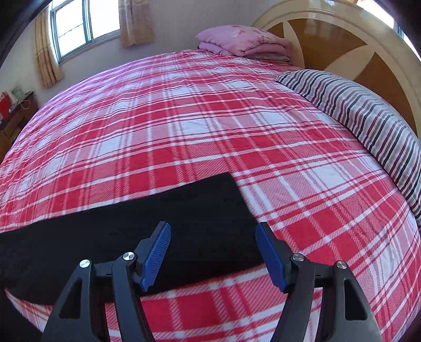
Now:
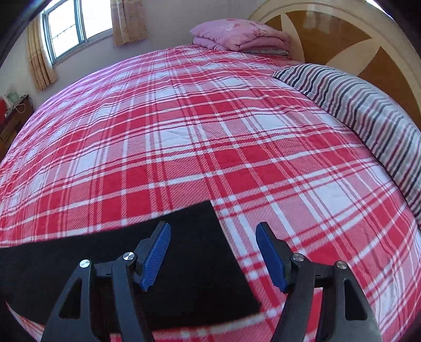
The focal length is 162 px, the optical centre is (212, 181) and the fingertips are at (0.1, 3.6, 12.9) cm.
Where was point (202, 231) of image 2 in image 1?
[224, 193]
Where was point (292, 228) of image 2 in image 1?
[297, 195]
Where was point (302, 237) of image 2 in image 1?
[305, 202]
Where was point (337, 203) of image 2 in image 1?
[332, 179]
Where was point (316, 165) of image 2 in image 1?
[313, 151]
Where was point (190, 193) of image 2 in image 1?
[212, 168]
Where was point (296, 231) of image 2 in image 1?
[300, 197]
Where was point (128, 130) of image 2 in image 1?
[150, 120]
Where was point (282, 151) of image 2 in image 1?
[284, 140]
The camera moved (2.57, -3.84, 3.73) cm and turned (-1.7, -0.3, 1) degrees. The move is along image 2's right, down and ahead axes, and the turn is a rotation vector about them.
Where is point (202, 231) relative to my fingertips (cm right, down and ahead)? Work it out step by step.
In image 1: (224, 193)
Lens distortion: small
With the camera's turn undone = (224, 193) rotated by (1.7, 0.3, -1) degrees = (225, 188)
Parallax in y = 188 − 231 = -43 px
Pixels from centre = 188 − 181 = 7 px
Depth = (focal length × move down − pixels from centre × move ahead) / parallax = (162 × (-3.84) − 7 × 3.73) / (-43) = (-622.08 − 26.11) / (-43) = -648.19 / (-43) = 15.1 cm
Right of the camera ≈ -0.9 cm
Down from the camera ≈ 4.9 cm
Offset = (right, down, depth) − fingertips = (-0.9, 4.9, 15.1) − (0.1, 3.6, 12.9) = (-1.0, 1.3, 2.2) cm
If I closed now, would that point be between the fingertips? no
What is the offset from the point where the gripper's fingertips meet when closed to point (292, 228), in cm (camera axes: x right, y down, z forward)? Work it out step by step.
In image 1: (297, 195)
Lens distortion: too large to triangulate
Estimated depth ≈ 14.9 cm
Right of the camera ≈ 8.4 cm
Down from the camera ≈ 4.9 cm
Offset = (right, down, depth) − fingertips = (8.4, 4.9, 14.9) − (0.1, 3.6, 12.9) = (8.3, 1.3, 2.0) cm
If I closed now, would that point be between the fingertips? no
